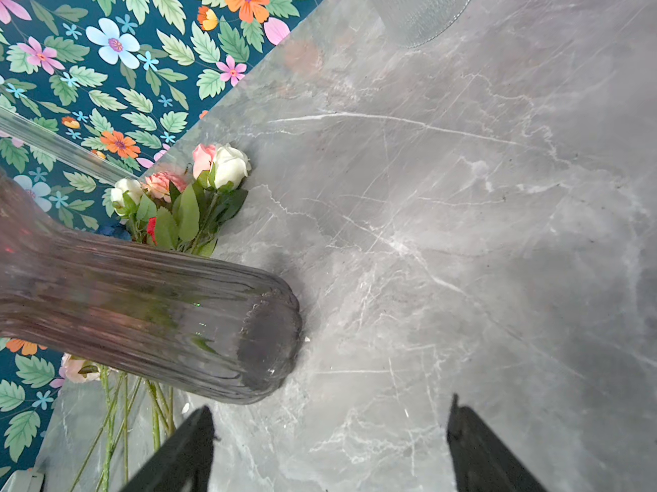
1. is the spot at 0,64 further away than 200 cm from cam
No.
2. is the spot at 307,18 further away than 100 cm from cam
No.
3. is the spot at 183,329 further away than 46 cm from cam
No.
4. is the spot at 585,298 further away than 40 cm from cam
No.
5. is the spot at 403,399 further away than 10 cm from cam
Yes.
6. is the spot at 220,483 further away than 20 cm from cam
Yes.
